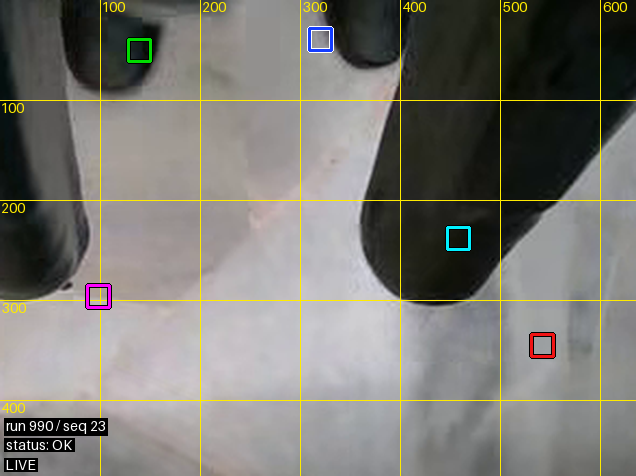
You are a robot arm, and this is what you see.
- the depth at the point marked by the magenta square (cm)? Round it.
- ~61 cm
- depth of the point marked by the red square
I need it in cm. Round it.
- ~73 cm
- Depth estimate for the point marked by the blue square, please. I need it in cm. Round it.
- ~64 cm
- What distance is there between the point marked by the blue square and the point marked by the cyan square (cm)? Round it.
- ~57 cm
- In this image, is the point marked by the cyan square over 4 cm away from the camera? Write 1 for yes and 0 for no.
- 1
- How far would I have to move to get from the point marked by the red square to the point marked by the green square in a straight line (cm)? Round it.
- ~40 cm
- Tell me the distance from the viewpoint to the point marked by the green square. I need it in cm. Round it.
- ~59 cm
